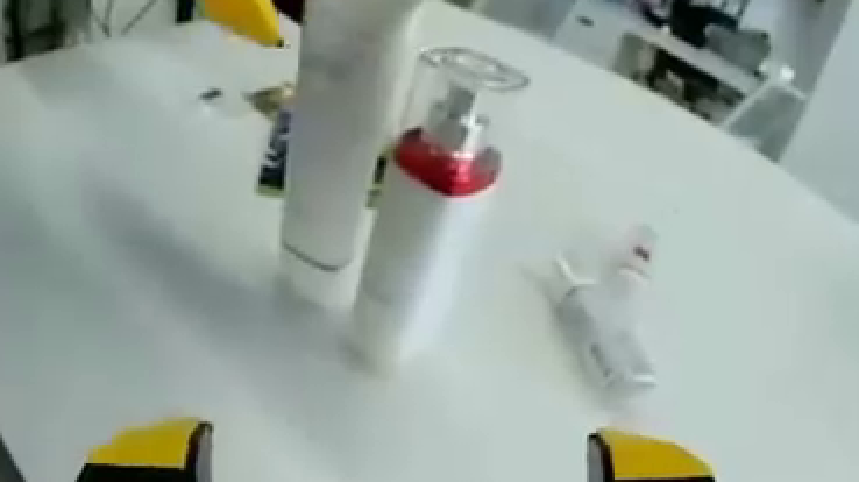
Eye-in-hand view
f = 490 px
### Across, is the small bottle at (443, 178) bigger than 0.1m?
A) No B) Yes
A

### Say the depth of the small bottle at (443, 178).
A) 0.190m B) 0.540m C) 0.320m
A

